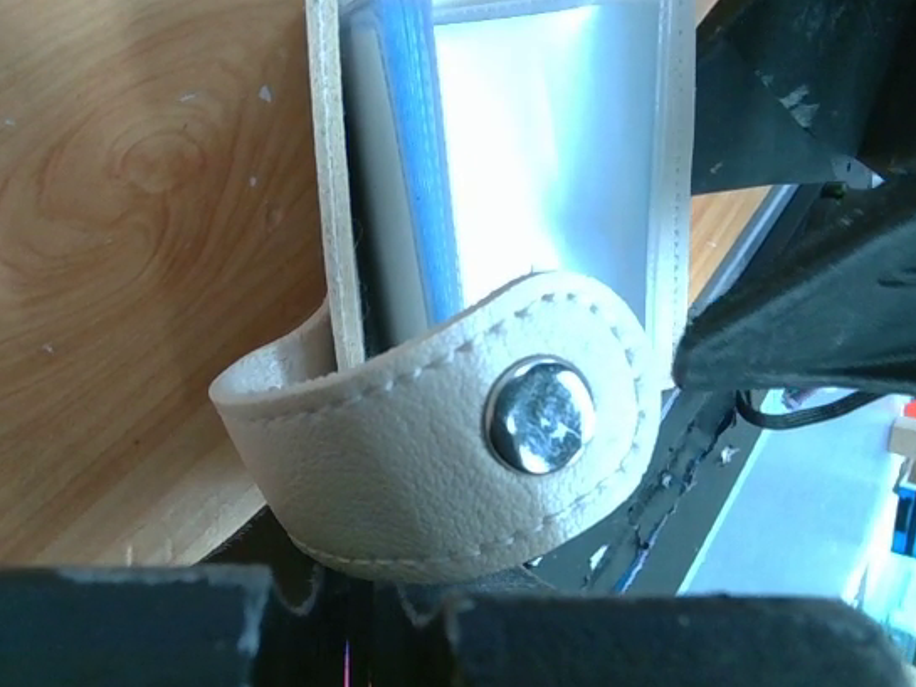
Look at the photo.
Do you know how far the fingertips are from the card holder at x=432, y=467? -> 7.5 cm.
